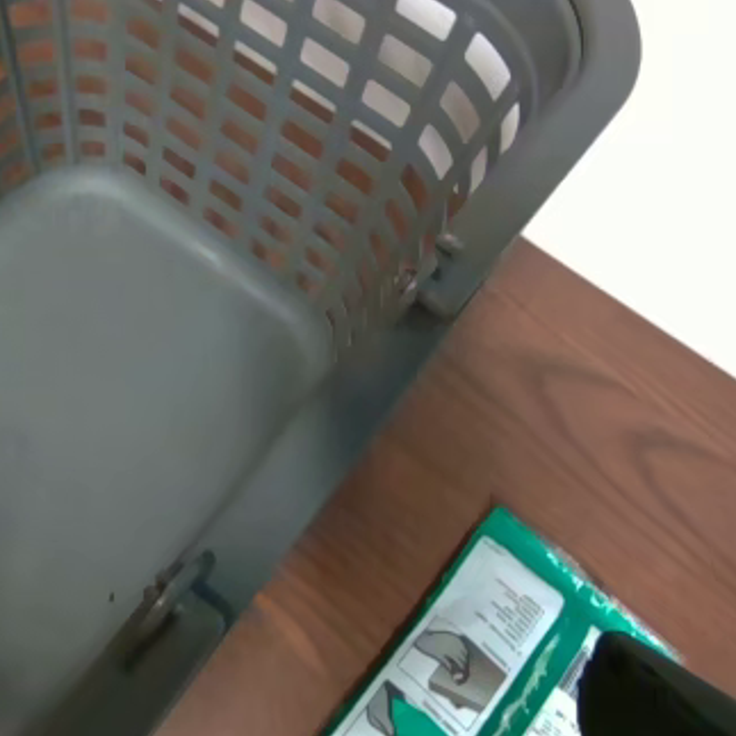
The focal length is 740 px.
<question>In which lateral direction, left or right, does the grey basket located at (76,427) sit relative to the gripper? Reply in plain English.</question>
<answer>With respect to the fingers, the grey basket located at (76,427) is located on the left.</answer>
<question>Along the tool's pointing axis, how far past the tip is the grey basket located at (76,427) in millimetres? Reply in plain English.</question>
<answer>Looking down the gripper's axis, the fingertips are behind the grey basket located at (76,427) by 319 mm.</answer>
